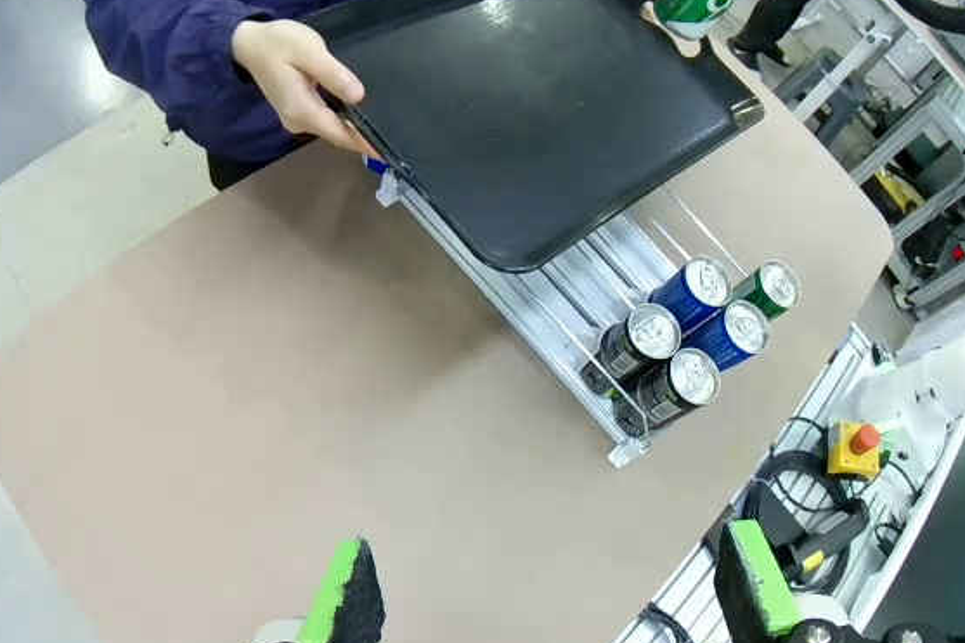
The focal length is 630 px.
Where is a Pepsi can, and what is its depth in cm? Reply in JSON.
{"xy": [737, 335], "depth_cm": 53.8}
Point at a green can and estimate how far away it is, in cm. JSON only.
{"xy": [771, 288], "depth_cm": 56.9}
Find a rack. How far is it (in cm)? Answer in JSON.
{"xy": [560, 305], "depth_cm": 65.3}
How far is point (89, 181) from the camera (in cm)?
144.0
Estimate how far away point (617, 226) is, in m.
0.716
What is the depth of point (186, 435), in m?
0.507
